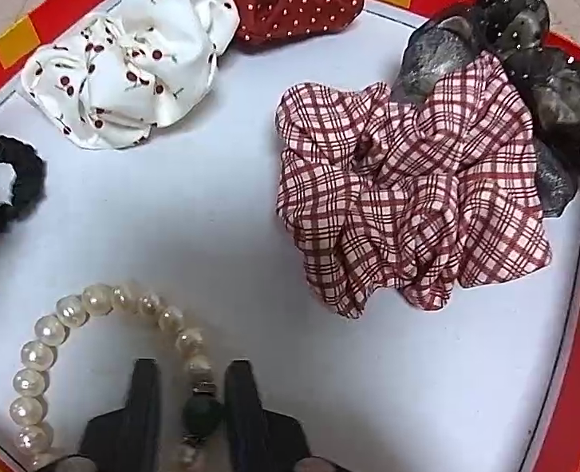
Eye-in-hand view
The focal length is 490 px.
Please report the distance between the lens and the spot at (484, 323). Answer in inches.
approximately 5.8 inches
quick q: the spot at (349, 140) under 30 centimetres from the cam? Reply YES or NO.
YES
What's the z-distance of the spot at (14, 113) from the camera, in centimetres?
approximately 19.0 centimetres
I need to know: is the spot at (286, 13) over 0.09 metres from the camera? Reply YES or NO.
YES
